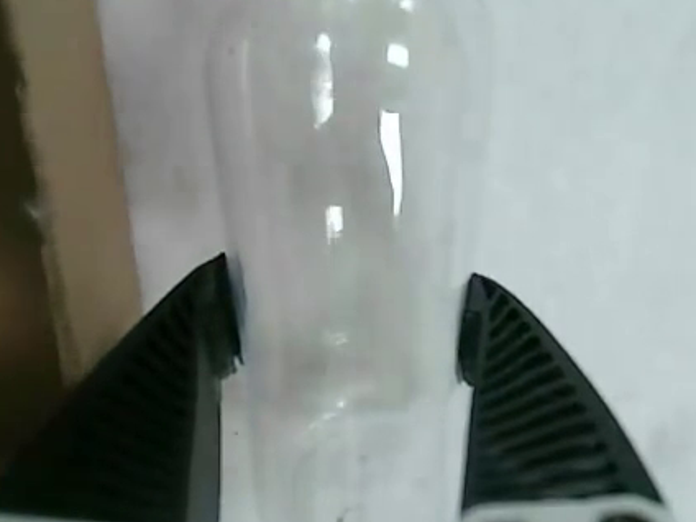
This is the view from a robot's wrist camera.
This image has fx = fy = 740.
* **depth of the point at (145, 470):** 9.1 cm.
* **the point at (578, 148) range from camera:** 15.7 cm.
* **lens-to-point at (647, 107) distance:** 15.4 cm.
